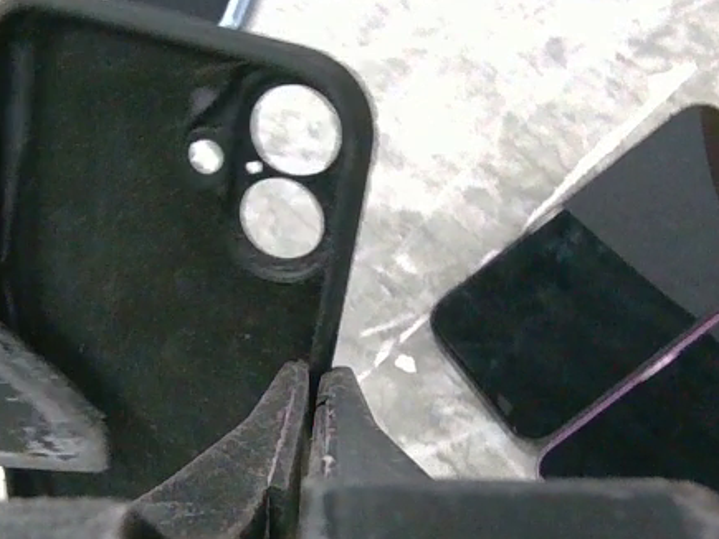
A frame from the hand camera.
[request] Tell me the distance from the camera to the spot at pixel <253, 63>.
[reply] approx. 11.8 cm
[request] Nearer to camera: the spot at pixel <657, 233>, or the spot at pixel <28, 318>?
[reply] the spot at pixel <28, 318>
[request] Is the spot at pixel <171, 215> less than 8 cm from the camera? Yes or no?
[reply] no
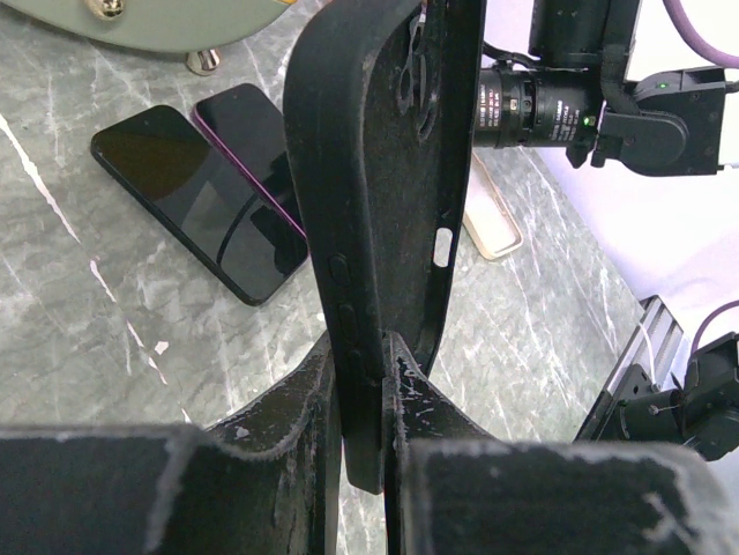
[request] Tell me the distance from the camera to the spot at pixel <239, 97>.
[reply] approx. 40.1 cm
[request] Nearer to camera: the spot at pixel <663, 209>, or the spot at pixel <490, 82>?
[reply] the spot at pixel <490, 82>
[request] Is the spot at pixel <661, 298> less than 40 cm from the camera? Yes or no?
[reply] no
